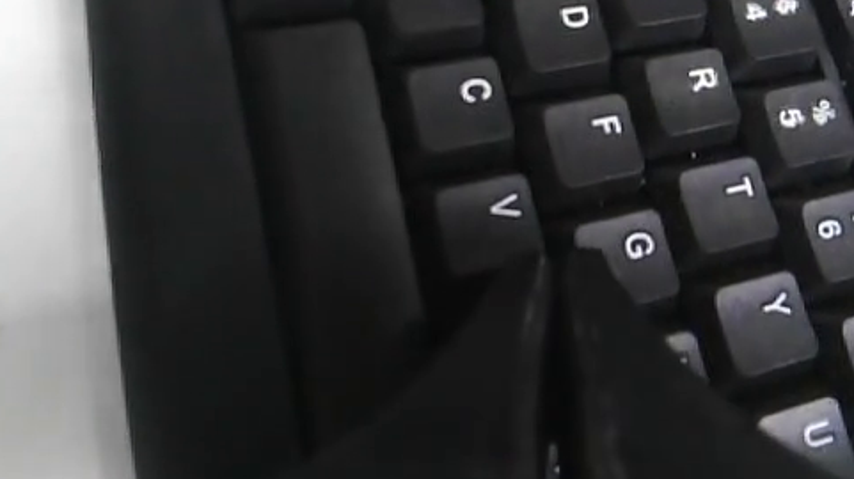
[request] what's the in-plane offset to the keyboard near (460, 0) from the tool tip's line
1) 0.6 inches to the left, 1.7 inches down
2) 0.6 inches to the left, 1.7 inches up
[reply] 2) 0.6 inches to the left, 1.7 inches up
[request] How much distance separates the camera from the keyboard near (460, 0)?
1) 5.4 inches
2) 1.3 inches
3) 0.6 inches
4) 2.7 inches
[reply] 1) 5.4 inches
